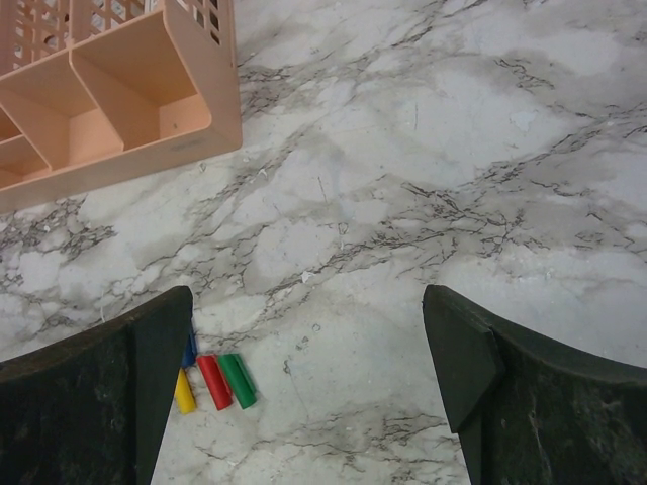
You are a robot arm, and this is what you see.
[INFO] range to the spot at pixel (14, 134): 36.6 cm
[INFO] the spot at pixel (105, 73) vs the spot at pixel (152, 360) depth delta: 18.7 cm
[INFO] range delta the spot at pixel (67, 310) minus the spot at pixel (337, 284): 8.1 cm
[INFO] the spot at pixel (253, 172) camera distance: 31.6 cm
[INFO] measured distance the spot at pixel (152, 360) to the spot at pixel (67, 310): 31.0 cm
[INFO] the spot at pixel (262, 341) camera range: 29.0 cm
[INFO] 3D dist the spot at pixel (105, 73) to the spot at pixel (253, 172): 13.3 cm
